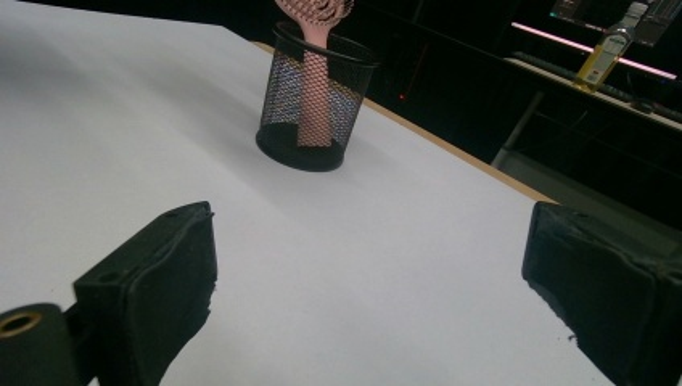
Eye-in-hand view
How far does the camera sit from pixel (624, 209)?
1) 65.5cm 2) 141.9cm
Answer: 2
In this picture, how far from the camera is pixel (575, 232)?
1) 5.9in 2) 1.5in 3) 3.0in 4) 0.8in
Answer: 3
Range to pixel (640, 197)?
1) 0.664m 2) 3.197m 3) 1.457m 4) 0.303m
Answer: 3
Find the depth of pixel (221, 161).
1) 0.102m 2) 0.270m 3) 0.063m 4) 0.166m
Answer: 2
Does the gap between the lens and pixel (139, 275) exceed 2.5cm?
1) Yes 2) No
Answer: 1
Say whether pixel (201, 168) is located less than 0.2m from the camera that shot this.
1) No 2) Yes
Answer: 1
